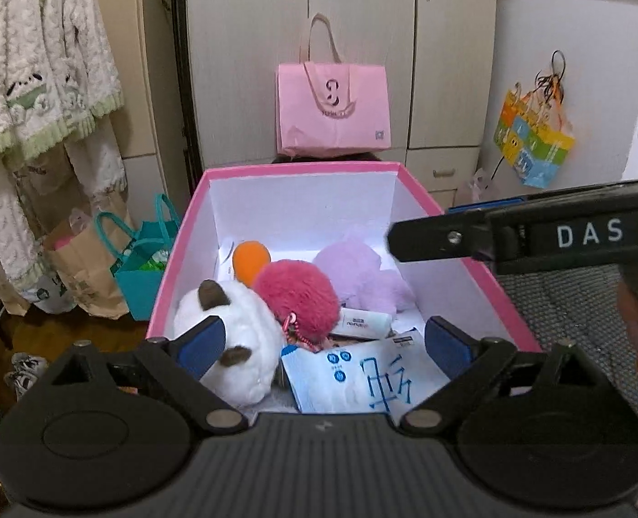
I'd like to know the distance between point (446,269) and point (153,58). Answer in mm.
Approx. 1119 millimeters.
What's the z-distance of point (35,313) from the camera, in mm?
Approx. 1073 millimeters.
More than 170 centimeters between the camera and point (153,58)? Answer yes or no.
No.
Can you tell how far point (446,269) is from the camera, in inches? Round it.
Approx. 10 inches.
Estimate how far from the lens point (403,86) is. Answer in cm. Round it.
Approx. 98 centimeters.
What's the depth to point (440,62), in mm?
Approx. 945 millimeters.
